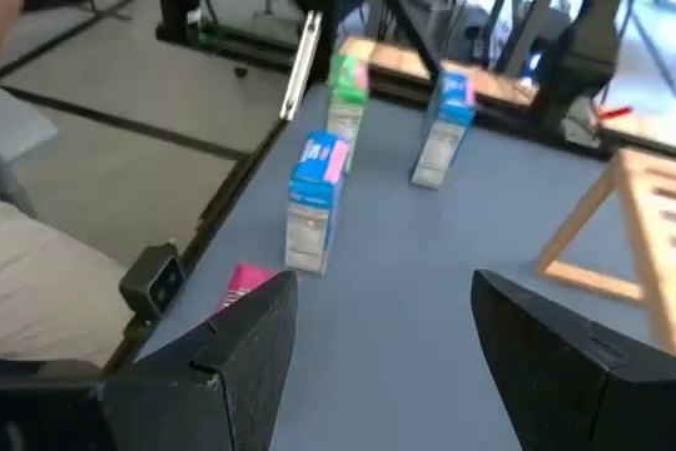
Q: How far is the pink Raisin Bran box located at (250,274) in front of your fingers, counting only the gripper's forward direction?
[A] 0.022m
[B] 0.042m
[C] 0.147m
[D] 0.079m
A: C
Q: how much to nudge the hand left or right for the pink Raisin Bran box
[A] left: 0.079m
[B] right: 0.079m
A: A
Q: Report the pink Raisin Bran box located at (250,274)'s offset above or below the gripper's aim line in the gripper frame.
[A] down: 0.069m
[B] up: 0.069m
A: A
